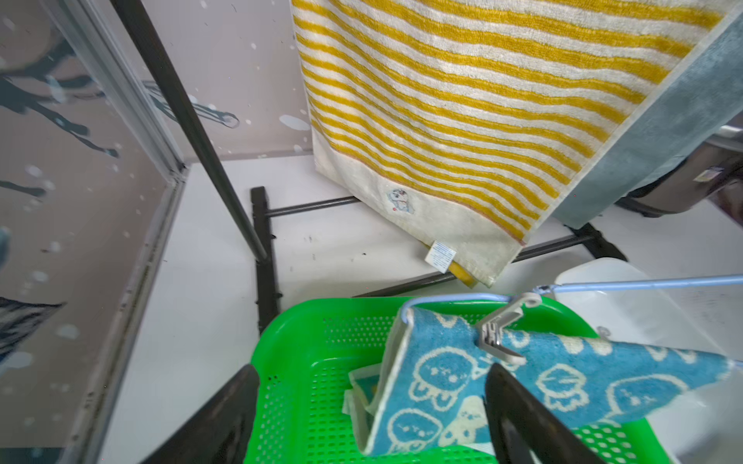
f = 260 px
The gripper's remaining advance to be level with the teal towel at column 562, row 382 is 6.2 centimetres.
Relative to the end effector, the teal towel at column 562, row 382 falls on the right.
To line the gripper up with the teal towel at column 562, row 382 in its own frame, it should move 14.3 centimetres right and 9.7 centimetres down.
